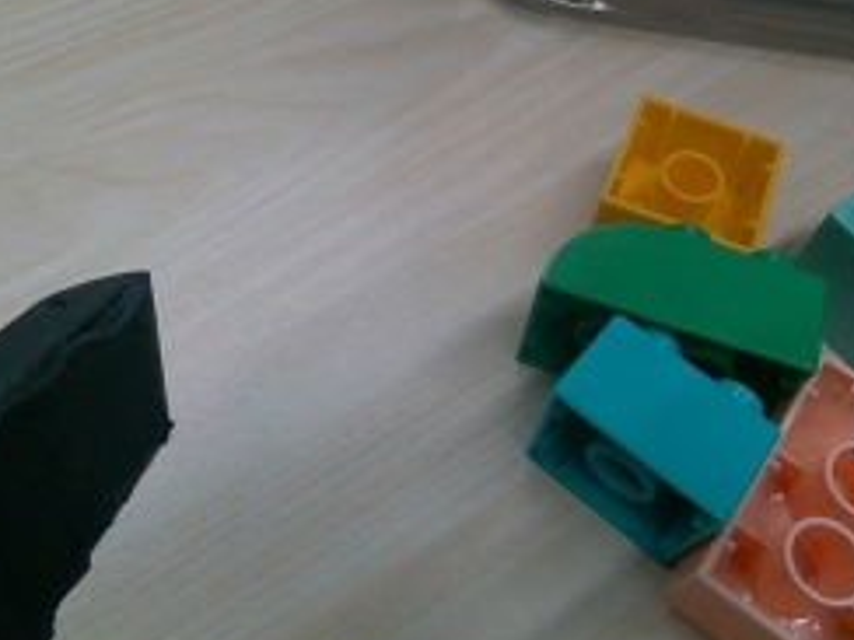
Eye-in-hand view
[request] Ignore everything else; how wide is the teal block seen at [659, 435]? A rough figure will do. Don't use digits.
[reply] three centimetres
[request] Find which of the teal block seen at [659, 435] and the orange-yellow block seen at [694, 173] lies farther from the camera.
[reply] the orange-yellow block
